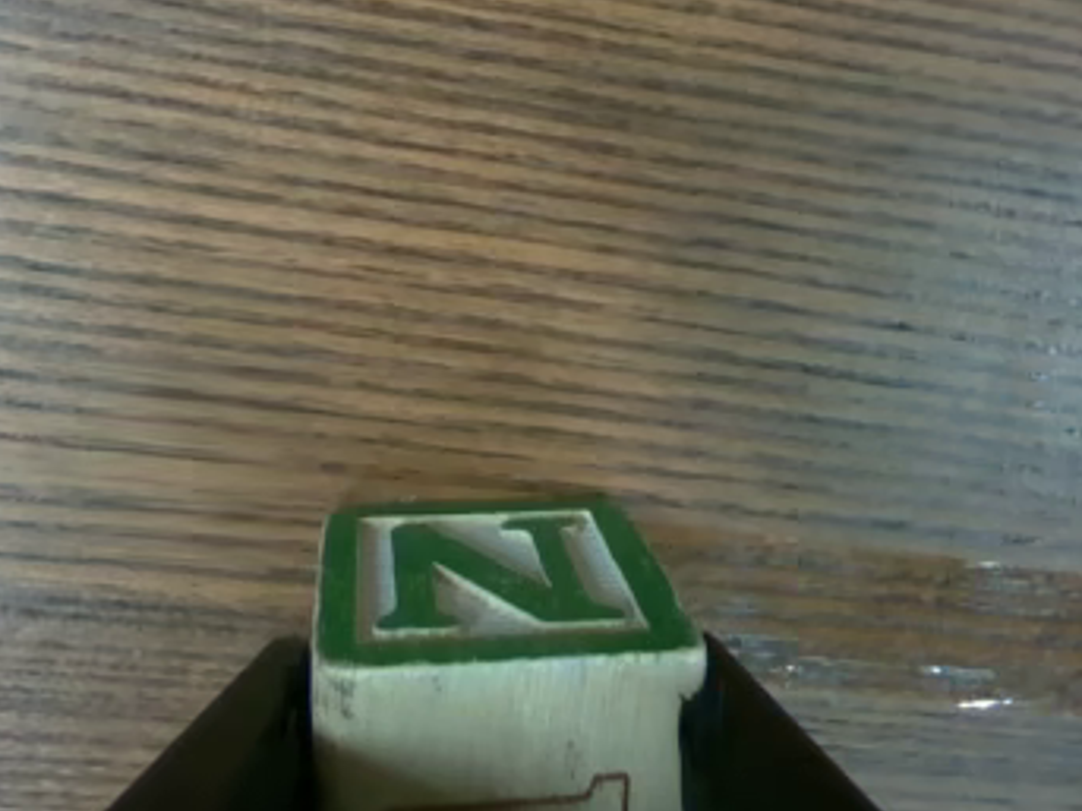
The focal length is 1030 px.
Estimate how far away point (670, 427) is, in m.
0.105
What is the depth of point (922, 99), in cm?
10.1
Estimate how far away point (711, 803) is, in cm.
7.3
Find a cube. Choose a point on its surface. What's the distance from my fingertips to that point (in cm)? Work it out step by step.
Where the fingertips would meet: at (489, 690), depth ≈ 9.5 cm
Cube: at (506, 639), depth ≈ 7.7 cm
Forward = object depth - fingertip depth = 7.7 - 9.5 = -1.8 cm
Right of the fingertips ≈ 0.1 cm
Down from the fingertips ≈ -1.0 cm
Distance = √(forward² + right² + down²) = √((-1.8)² + 0.1² + (-1.0)²) = 2.1 cm
